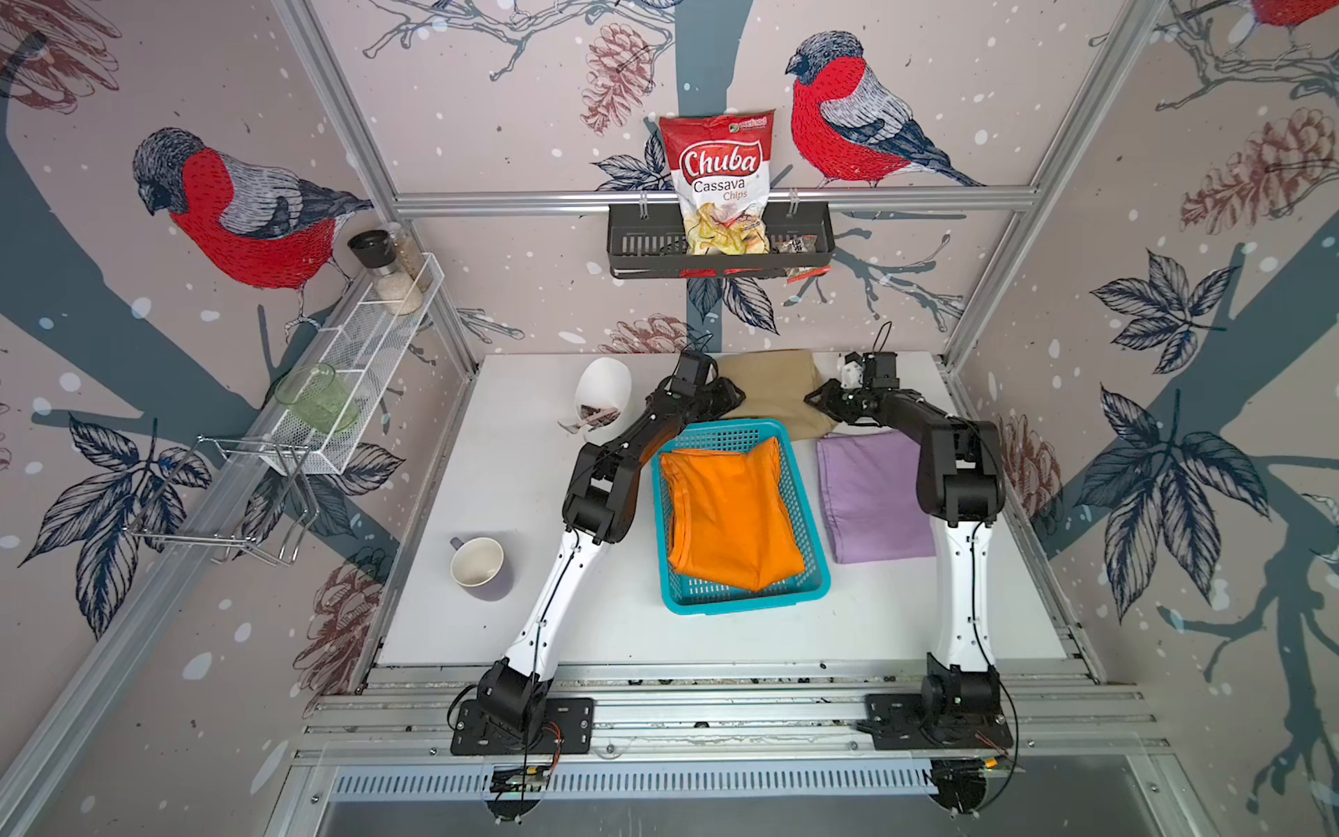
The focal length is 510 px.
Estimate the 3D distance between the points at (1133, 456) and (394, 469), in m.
1.27
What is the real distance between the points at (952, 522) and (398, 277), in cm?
93.4
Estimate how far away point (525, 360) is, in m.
1.24
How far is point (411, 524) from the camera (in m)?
1.02
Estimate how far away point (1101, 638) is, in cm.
84.9
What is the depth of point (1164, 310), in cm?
71.8
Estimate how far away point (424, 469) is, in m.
1.10
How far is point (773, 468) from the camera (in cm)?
93.4
